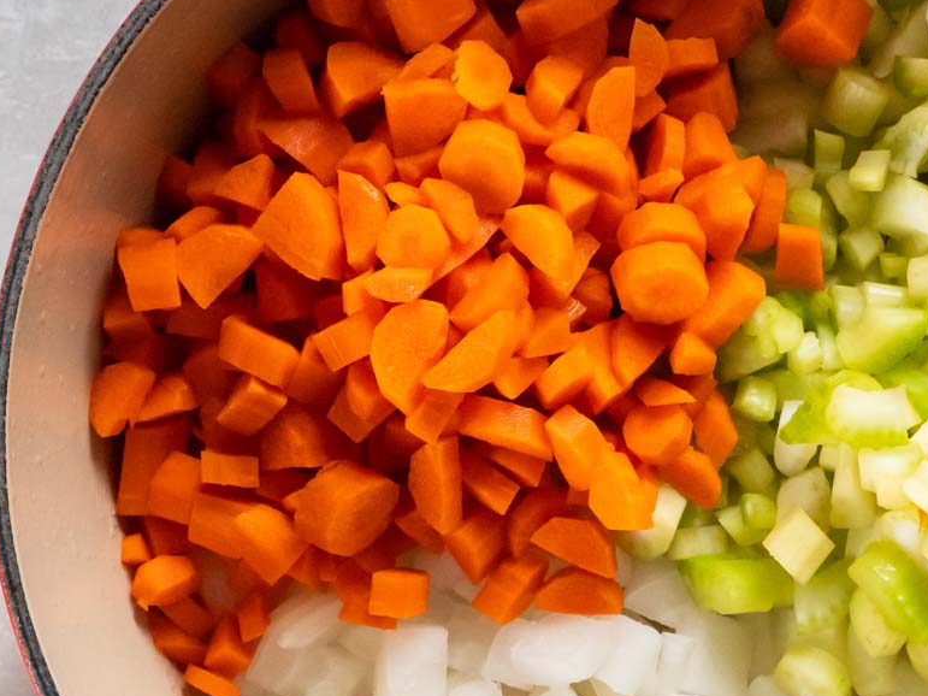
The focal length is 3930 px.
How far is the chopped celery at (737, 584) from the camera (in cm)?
83.7
